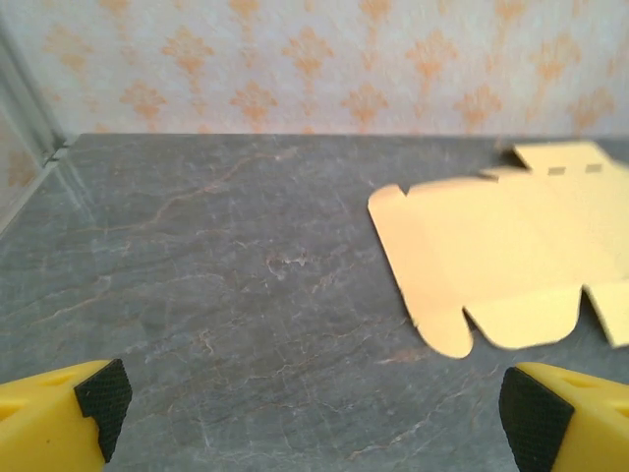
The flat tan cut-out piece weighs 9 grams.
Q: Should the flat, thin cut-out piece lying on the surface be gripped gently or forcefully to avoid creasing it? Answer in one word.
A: Gently
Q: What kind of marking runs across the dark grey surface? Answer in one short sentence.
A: It has thin, pale, marble-like veins running across it.
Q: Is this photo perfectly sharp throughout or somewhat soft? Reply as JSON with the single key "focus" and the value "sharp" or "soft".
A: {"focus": "soft"}
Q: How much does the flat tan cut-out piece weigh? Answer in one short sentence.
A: It weighs 9 grams.
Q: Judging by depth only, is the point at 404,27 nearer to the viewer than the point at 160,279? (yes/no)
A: No.
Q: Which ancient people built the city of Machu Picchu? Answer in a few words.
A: The Inca
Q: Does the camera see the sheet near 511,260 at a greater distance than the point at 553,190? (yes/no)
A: No.
